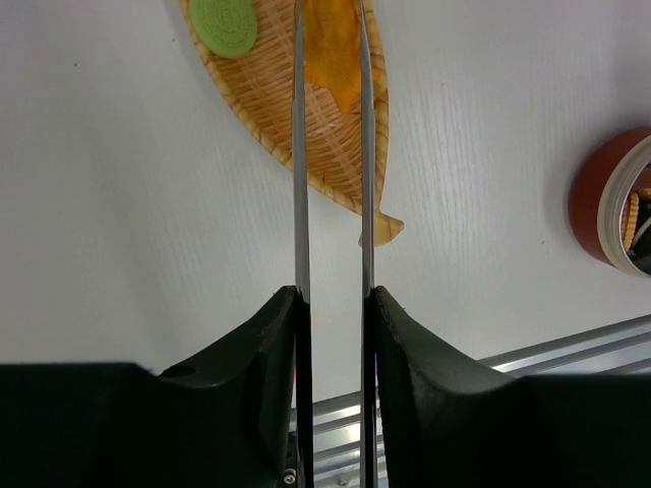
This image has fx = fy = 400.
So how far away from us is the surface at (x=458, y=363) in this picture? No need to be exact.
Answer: 0.07 metres
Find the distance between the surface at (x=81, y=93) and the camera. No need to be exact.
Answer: 0.26 metres
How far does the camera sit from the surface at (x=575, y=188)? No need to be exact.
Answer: 0.32 metres
